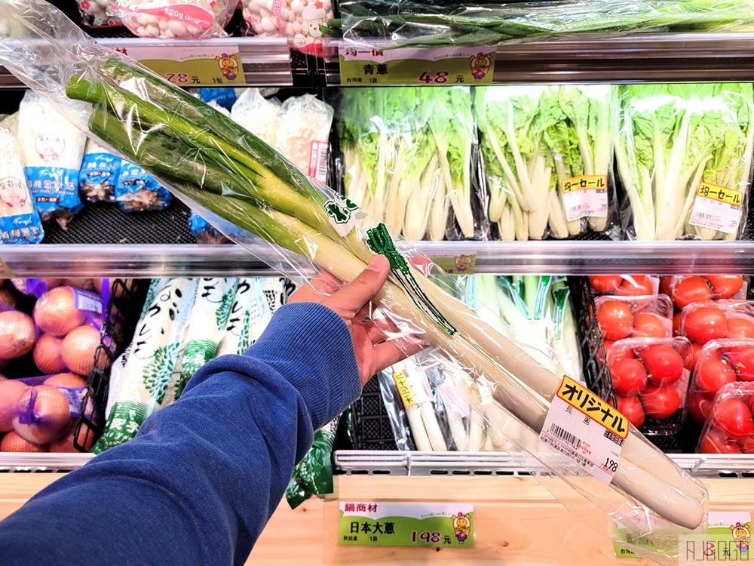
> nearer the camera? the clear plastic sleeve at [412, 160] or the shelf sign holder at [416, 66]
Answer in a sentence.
The shelf sign holder is the nearer one.
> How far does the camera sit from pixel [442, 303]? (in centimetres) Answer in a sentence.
The depth is 67cm.
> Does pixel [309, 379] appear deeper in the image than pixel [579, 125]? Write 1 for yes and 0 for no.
0
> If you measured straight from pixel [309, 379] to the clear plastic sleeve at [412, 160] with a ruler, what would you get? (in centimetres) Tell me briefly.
Roughly 38cm.
